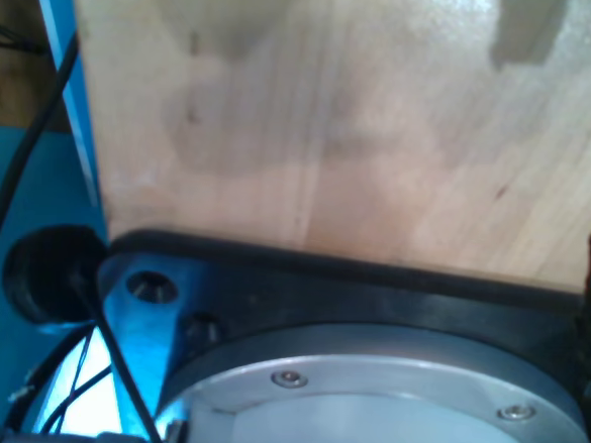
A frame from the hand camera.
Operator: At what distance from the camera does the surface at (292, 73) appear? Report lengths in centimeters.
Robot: 10.4 cm
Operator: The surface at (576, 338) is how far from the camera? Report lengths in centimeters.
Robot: 13.8 cm
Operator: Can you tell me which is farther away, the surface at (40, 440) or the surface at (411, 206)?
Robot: the surface at (40, 440)
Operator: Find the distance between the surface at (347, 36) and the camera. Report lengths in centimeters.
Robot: 9.9 cm
